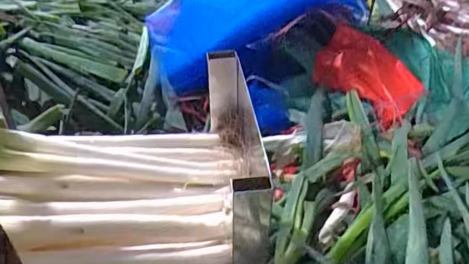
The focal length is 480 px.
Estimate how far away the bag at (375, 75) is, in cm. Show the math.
Endpoints: (323, 46), (411, 107)
True size ≈ 21.5 cm
Size in pixels = √((411 − 323)² + (107 − 46)²) = 107 px
Distance from the camera = focal length × true size / size in pixels = 480 × 21.5 / 107 = 96.4 cm
